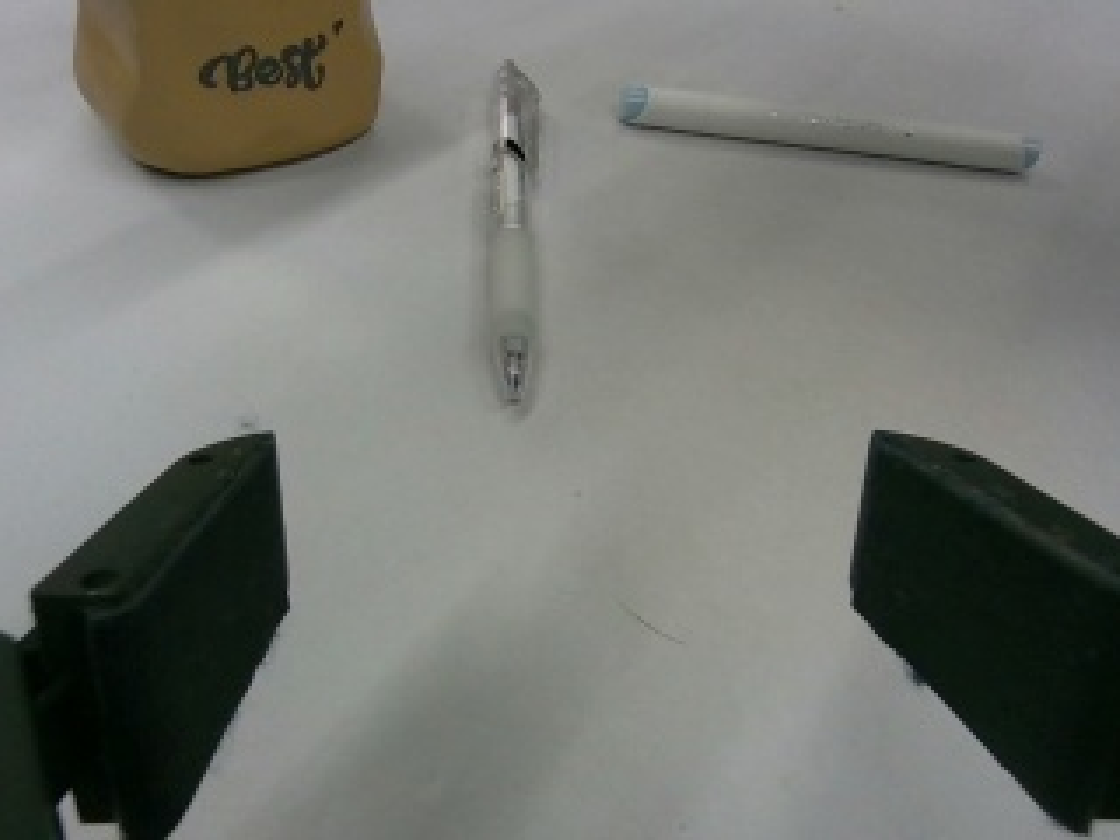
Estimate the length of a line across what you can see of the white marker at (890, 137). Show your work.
Physical span ≈ 14.8 cm
Edges: (622, 103), (1038, 156)
Span in pixels = √((1038 − 622)² + (156 − 103)²) = 419 px
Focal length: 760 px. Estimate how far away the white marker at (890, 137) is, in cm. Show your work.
Distance from the camera = focal length × physical span ÷ span in pixels = 760 × 14.8 ÷ 419 = 26.8 cm
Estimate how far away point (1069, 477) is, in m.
0.184
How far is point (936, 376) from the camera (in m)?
0.201
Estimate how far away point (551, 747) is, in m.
0.132
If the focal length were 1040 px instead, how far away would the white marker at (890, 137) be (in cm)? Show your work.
Distance from the camera = focal length × physical span ÷ span in pixels = 1040 × 14.8 ÷ 419 = 36.7 cm
